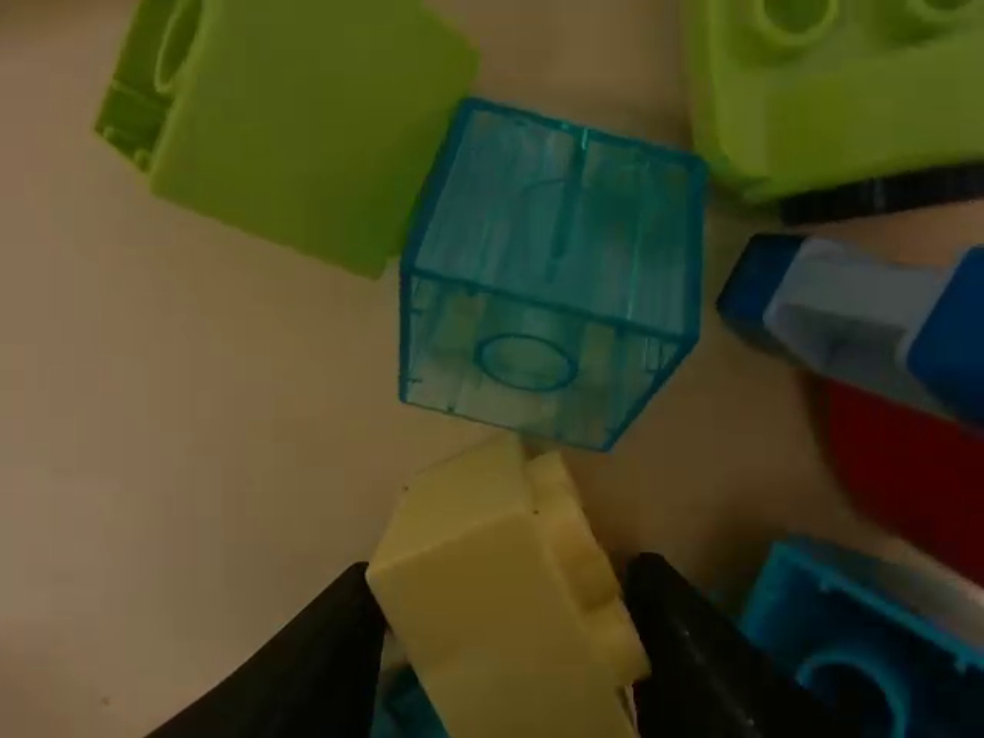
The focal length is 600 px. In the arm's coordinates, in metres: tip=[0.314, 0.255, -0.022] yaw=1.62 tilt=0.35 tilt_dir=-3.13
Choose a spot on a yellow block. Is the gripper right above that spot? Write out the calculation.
Yellow block: at (500, 617)
Where the gripper would land: (508, 592)
Error right in the image ≈ 0.000 m
Error up in the image ≈ 0.011 m, ignoring height (the point only appears below the landing spot because of the viewpoint)
Image right, in the arm's axes = (cos(yaw), sin(yaw)) = (cos(1.62), sin(1.62)) = (-0.049, 0.999)
Image up, in the arm's axes = (-sin(yaw), cos(yaw)) = (-0.999, -0.049)
Move = error right × image right + error up × image up = 0.000 × (-0.049, 0.999) + 0.011 × (-0.999, -0.049) = (-0.011, -0.001) m
New position = tip + move = (0.314, 0.255) + (-0.011, -0.001) = (0.303, 0.254) m
Distance to move = √((-0.011)² + (-0.001)²) = 0.011 m
Lined up (within 0.02 m)? 0.011 < 0.02, so yes
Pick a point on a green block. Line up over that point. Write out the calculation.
Green block: at (309, 129)
Where the gripper would land: (508, 592)
Error right in the image ≈ -0.021 m
Error up in the image ≈ 0.064 m
Image right, in the arm's axes = (cos(yaw), sin(yaw)) = (cos(1.62), sin(1.62)) = (-0.049, 0.999)
Image up, in the arm's axes = (-sin(yaw), cos(yaw)) = (-0.999, -0.049)
Move = error right × image right + error up × image up = -0.021 × (-0.049, 0.999) + 0.064 × (-0.999, -0.049) = (-0.063, -0.024) m
New position = tip + move = (0.314, 0.255) + (-0.063, -0.024) = (0.251, 0.231) m
Distance to move = √((-0.063)² + (-0.024)²) = 0.067 m
Lined up to begin with (within 0.02 m)? 0.067 ≥ 0.02, so no
